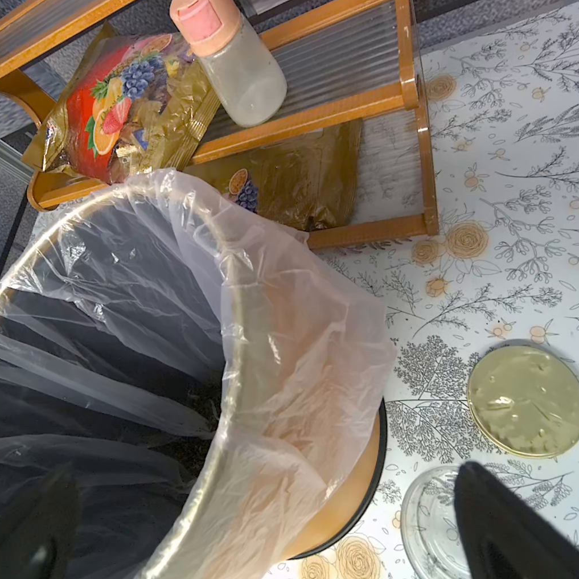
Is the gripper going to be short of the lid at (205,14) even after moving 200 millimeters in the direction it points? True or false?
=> true
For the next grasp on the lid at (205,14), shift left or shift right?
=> left
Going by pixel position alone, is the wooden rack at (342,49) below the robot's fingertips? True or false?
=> false
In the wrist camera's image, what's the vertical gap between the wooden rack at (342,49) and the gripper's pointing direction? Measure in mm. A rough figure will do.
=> 99 millimeters up
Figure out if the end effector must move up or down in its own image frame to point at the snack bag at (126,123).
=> up
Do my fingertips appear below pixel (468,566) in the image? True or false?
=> false
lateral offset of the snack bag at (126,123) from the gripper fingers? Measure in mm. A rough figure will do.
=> 146 millimeters to the left
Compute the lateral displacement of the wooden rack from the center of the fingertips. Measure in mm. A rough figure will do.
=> 73 millimeters to the right
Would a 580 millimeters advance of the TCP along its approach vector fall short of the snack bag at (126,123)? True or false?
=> false
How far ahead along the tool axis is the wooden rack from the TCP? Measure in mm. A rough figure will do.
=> 352 millimeters
